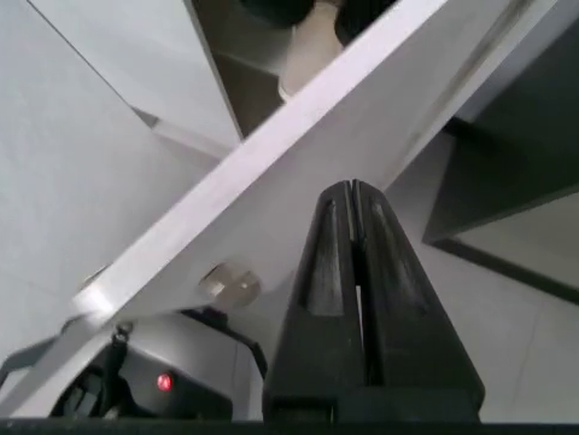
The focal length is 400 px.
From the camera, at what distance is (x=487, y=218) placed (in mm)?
667

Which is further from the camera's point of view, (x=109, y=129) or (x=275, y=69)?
(x=109, y=129)

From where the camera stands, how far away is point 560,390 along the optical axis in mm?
954

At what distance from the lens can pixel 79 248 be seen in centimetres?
107.7

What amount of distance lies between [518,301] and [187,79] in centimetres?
94.9

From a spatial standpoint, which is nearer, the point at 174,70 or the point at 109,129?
the point at 174,70

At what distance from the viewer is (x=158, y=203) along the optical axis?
3.523 feet

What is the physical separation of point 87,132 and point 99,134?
0.03 metres

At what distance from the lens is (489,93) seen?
85.4 centimetres

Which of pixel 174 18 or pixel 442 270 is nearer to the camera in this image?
pixel 174 18

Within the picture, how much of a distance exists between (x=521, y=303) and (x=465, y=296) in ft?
0.50

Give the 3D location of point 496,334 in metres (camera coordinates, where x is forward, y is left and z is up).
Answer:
(0.980, -0.543, -0.306)

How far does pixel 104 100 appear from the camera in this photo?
3.633 ft

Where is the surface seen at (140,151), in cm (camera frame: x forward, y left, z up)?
(109.0, 39.5, 17.7)

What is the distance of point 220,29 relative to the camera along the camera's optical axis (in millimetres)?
642

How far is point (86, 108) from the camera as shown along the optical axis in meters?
1.11

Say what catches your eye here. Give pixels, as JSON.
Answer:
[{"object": "door panel", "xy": [338, 134]}]

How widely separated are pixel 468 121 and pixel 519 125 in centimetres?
31.9
